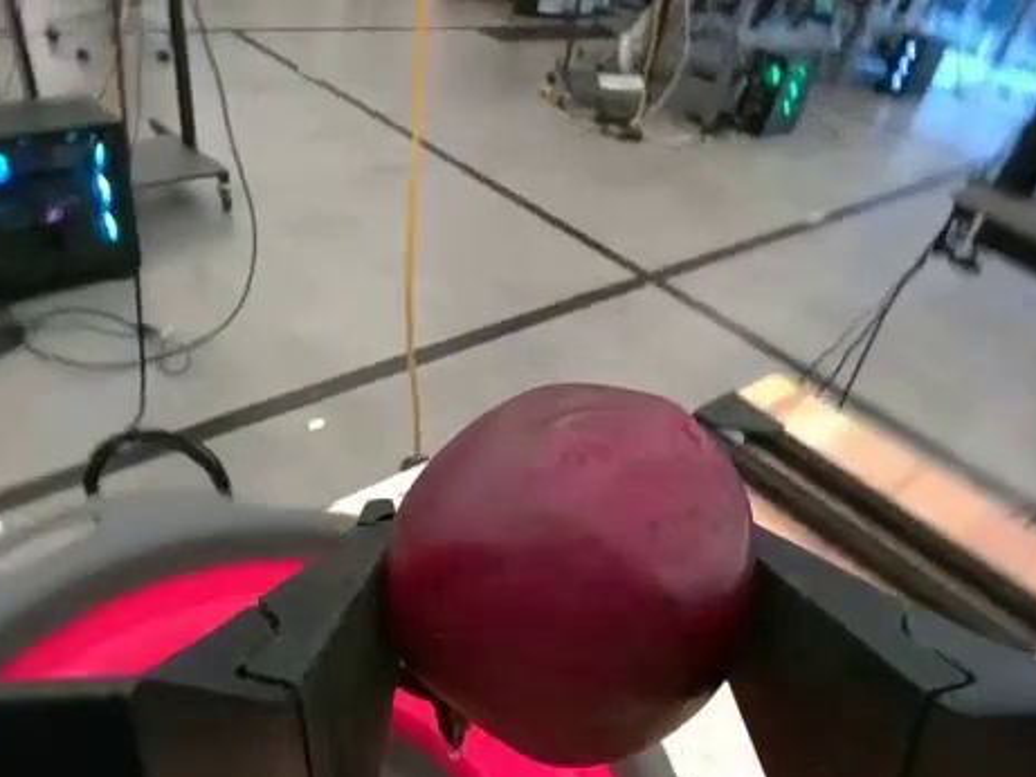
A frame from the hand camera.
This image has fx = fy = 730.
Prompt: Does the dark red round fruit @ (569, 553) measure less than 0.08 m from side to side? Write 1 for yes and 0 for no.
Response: 1

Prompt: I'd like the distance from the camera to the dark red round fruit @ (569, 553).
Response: It's 78 mm away.

